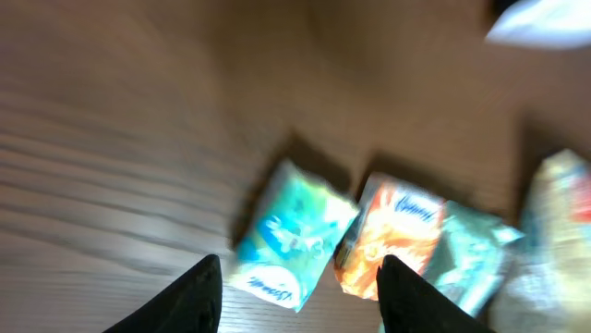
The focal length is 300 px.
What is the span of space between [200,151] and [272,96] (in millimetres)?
54

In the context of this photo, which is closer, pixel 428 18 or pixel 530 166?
pixel 428 18

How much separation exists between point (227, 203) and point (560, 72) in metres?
0.27

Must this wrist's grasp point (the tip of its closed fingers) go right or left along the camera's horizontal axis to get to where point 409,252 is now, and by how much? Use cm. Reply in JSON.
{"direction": "right", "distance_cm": 7.3}

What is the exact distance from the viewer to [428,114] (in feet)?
0.69

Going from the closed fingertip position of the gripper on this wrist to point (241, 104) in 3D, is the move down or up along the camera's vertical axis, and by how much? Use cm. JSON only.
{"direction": "up", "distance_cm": 7.1}

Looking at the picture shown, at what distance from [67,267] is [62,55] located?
11.9 cm

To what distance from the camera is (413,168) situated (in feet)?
0.71

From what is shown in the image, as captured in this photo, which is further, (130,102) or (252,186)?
(252,186)

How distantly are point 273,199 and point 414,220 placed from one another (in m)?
0.09

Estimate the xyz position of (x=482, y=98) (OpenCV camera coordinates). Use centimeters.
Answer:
(13.5, -5.0, 21.7)

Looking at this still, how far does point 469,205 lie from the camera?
9.26 inches

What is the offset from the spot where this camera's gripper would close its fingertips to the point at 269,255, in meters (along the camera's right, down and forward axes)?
(-0.015, 0.016, 0.072)

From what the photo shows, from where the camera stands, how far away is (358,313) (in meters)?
0.23

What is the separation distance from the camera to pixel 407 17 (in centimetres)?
19.1

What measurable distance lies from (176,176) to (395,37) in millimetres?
162

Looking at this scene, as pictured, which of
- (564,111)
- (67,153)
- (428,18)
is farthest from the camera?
(564,111)

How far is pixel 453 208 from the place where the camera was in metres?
0.22

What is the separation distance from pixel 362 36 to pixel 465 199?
148 mm

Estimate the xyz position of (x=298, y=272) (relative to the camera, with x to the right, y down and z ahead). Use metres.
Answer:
(0.001, 0.061, 0.173)

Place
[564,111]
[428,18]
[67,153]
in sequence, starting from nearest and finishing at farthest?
[67,153], [428,18], [564,111]

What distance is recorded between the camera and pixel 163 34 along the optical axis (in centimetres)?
16.2

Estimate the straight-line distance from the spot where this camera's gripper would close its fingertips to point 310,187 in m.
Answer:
0.08

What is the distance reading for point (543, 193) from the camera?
212 mm

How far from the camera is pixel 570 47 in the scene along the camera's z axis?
226mm

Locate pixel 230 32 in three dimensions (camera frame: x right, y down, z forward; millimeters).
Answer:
(-38, -76, 169)
